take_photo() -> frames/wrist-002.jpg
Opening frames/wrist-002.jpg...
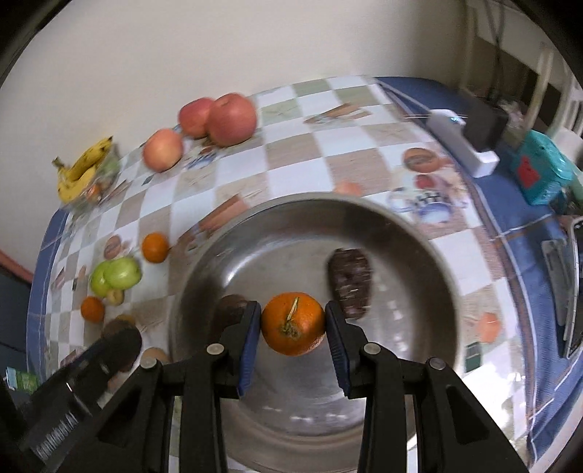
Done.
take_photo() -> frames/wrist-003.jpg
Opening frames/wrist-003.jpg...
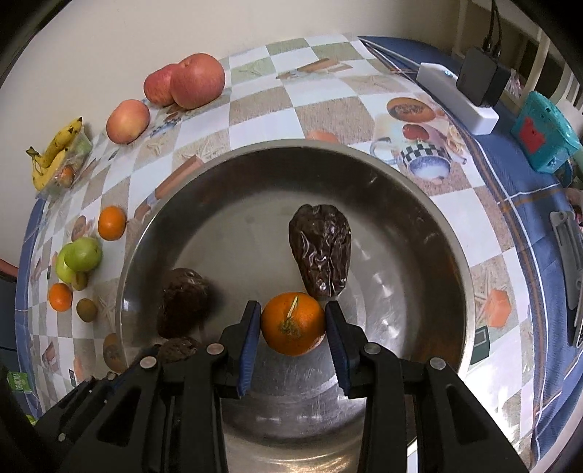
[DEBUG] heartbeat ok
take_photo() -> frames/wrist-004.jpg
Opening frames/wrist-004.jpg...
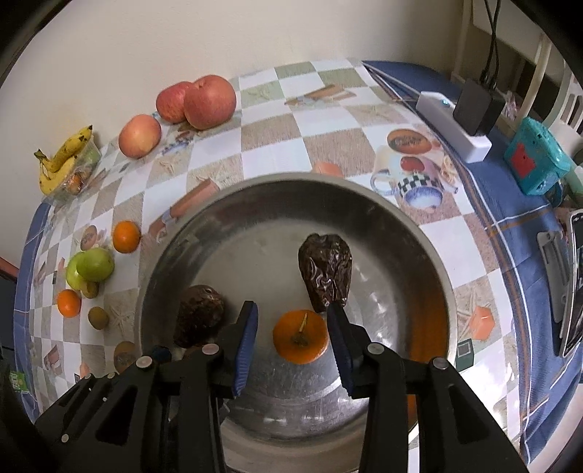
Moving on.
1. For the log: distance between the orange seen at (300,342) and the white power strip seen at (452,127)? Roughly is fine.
They're about 29cm apart.
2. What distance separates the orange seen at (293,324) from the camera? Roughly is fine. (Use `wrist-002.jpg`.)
I'd estimate 10cm.
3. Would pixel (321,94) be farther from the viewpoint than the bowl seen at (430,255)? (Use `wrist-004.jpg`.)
Yep
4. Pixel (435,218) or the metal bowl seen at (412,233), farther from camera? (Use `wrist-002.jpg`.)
Pixel (435,218), it's more distant.
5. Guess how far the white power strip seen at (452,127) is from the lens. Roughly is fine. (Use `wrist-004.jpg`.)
I'd estimate 19cm.
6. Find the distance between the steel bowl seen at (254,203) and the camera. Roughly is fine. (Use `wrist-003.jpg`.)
The camera is 17cm from the steel bowl seen at (254,203).
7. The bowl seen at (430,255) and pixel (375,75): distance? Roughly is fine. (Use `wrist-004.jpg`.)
Approximately 34cm.
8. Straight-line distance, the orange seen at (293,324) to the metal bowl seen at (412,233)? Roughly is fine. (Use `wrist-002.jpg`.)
Straight line: 12cm.
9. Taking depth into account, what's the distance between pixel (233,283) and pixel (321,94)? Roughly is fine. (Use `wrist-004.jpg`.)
The distance is about 28cm.
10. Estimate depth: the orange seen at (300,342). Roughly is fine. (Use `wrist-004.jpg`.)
Looks like 12cm.
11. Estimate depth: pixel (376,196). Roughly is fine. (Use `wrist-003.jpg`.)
It's 13cm away.
